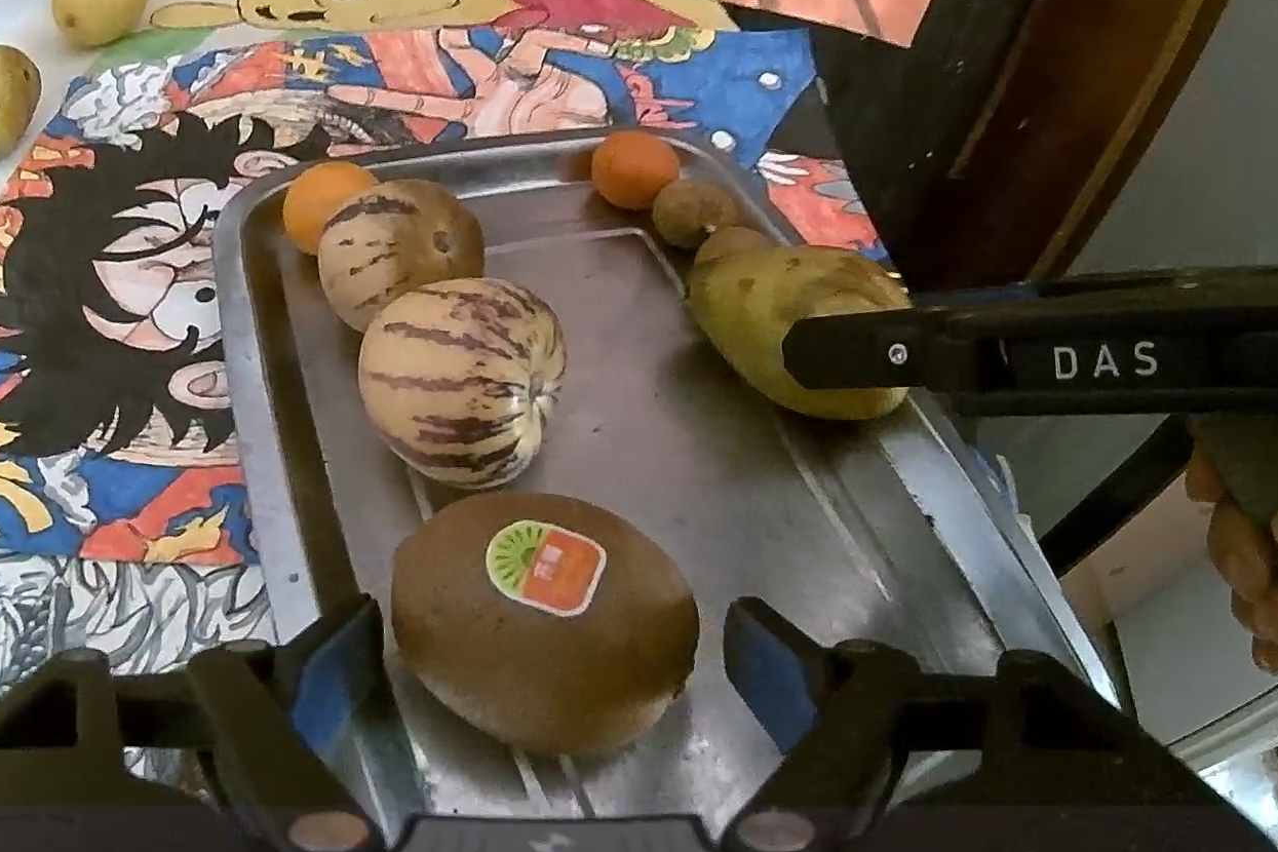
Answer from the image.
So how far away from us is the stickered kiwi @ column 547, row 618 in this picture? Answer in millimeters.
About 127 millimeters from the camera.
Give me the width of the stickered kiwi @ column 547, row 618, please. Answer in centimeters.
5.8 centimeters, roughly.
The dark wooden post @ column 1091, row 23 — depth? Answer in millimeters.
590 millimeters, roughly.
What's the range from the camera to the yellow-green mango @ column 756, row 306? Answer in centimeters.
That's 21.0 centimeters.
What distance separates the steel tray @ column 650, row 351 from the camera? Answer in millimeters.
Close to 240 millimeters.
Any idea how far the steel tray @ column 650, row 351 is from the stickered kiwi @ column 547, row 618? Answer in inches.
They're about 5.1 inches apart.
